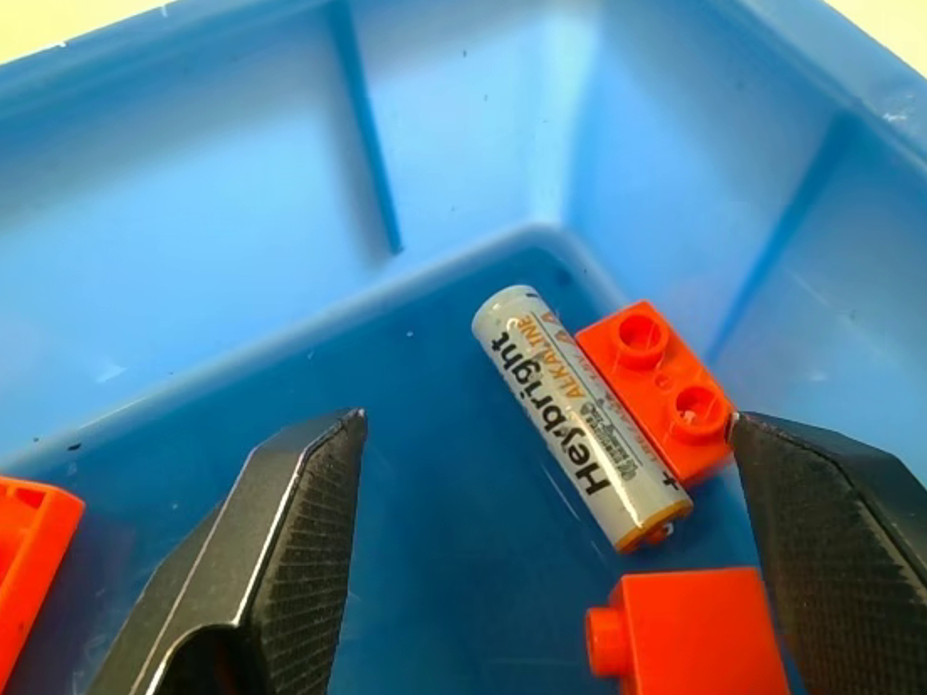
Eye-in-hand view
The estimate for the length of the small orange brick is 3.2 cm.
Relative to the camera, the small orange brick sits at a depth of 11.5 cm.
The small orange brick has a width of 1.5 cm.
